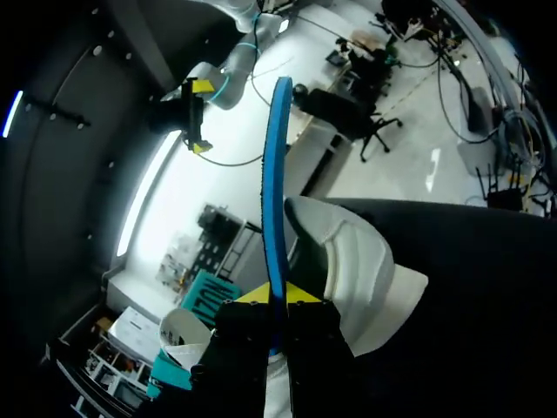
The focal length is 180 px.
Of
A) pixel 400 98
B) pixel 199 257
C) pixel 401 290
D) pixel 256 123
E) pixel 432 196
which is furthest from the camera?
pixel 256 123

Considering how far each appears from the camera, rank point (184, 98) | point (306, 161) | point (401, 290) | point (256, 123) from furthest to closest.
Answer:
1. point (306, 161)
2. point (256, 123)
3. point (184, 98)
4. point (401, 290)

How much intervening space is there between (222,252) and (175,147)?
6.591 ft

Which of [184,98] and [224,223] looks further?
[224,223]

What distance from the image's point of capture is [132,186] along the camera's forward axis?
2.470m

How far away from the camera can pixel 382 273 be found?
10.3 cm

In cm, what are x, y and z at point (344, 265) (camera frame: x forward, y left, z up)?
(10.1, -3.8, -3.0)

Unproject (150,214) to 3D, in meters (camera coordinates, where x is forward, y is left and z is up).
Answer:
(2.786, 2.373, -0.016)

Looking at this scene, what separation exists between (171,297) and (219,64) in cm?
456.0

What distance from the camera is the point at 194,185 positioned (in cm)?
285.1

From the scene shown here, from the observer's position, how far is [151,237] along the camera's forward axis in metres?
2.828

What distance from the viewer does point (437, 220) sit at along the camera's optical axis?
0.119m

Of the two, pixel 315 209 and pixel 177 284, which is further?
pixel 177 284

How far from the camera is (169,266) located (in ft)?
9.563

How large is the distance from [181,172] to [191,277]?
1.760 m

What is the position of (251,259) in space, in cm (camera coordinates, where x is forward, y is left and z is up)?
(73.1, 11.4, -18.5)

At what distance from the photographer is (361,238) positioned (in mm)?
109

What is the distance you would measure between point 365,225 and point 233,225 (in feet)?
8.537

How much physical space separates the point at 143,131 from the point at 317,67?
3.607 m

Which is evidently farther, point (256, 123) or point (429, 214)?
point (256, 123)

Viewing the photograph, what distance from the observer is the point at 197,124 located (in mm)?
296

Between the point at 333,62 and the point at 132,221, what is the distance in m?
5.065

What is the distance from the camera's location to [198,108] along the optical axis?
0.284m
